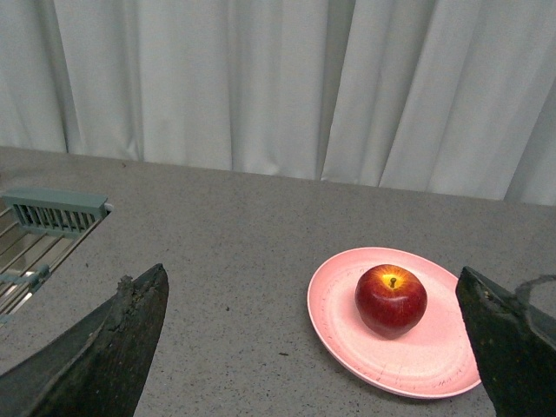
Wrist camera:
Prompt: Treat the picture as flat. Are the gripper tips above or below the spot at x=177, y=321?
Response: above

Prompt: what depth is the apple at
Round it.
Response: ~38 centimetres

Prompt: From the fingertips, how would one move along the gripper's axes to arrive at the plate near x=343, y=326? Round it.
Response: right 7 centimetres, then down 27 centimetres, then forward 22 centimetres

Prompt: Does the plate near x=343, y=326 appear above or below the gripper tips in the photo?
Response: below

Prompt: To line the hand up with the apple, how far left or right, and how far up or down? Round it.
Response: right 12 centimetres, then down 21 centimetres

